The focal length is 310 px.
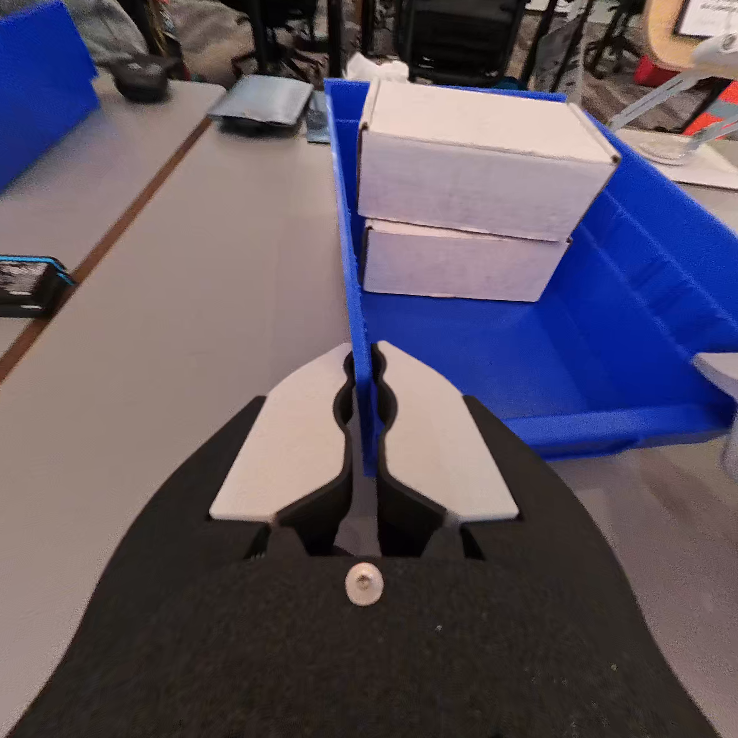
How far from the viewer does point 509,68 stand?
3010 millimetres

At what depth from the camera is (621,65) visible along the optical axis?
340.0 centimetres

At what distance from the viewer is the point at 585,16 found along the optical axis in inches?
53.51

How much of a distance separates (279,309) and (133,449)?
13.5 centimetres

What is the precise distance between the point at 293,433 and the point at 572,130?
0.858 feet

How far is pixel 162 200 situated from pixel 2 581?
0.328 metres

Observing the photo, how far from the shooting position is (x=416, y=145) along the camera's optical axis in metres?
0.184

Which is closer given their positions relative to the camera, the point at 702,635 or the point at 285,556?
the point at 285,556

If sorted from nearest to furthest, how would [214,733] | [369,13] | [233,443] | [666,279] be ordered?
[214,733], [233,443], [666,279], [369,13]

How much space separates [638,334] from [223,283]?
0.314 metres

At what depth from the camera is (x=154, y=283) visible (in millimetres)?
256

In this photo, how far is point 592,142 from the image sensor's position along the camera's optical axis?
195 mm

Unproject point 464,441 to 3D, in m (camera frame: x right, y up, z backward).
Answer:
(0.024, -0.019, -0.079)

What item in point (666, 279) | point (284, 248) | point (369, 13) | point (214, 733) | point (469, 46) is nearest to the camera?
point (214, 733)

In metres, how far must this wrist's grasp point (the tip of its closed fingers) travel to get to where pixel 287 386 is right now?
0.053

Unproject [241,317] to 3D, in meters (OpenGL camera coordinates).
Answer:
(-0.101, 0.041, -0.244)

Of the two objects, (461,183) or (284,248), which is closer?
(461,183)

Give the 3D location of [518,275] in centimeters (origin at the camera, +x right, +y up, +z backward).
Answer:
(11.8, 7.4, -24.5)

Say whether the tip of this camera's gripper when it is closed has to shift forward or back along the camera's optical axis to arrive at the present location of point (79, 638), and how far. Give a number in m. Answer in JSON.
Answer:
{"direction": "back", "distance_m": 0.096}

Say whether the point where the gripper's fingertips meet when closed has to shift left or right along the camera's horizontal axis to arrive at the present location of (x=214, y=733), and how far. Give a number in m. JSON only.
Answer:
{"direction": "left", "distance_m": 0.017}

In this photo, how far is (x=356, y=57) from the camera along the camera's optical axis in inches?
13.67

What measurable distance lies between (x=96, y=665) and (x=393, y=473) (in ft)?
0.180

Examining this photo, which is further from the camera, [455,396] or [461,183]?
[461,183]

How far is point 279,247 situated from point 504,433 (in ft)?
0.908

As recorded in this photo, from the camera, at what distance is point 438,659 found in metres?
0.041

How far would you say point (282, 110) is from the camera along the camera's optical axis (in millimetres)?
421

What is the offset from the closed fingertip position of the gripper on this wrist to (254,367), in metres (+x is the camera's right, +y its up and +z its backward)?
(-0.080, -0.009, -0.077)
